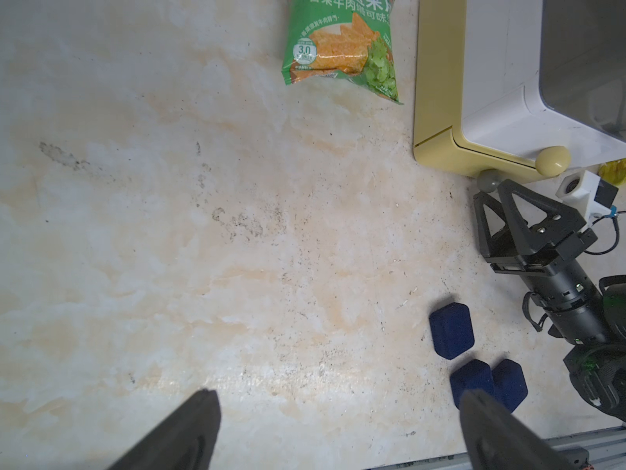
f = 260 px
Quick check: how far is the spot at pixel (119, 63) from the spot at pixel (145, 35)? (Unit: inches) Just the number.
1.3
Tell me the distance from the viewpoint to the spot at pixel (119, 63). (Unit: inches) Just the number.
9.1
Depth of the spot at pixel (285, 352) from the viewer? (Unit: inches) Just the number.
10.6
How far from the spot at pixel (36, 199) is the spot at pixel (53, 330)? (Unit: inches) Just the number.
3.7
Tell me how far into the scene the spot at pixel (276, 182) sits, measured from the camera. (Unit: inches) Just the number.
10.7
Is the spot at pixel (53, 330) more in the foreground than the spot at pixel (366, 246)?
yes
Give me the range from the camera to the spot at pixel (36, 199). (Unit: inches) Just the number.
8.4
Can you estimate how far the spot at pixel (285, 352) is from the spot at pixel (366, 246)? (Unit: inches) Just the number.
5.6
